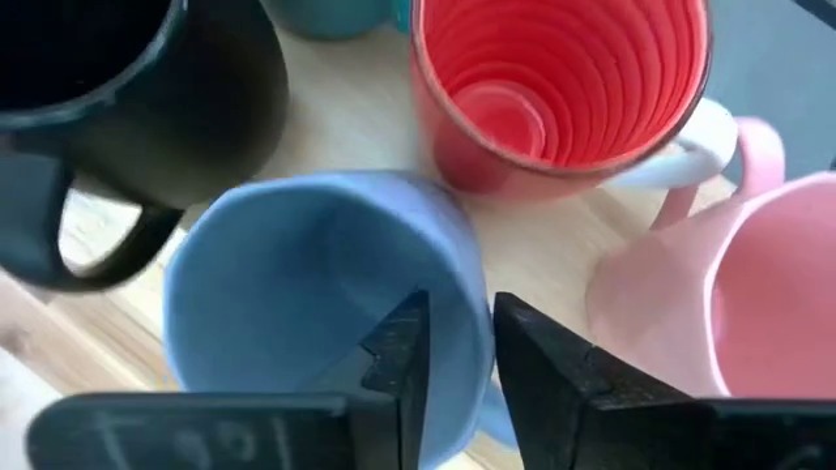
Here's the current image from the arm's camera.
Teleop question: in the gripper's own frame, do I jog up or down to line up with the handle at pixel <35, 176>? Up.
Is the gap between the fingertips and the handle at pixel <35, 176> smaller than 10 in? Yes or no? Yes.
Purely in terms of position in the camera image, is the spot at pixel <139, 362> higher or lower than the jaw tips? Lower.
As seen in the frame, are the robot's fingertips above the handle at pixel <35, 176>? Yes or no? No.
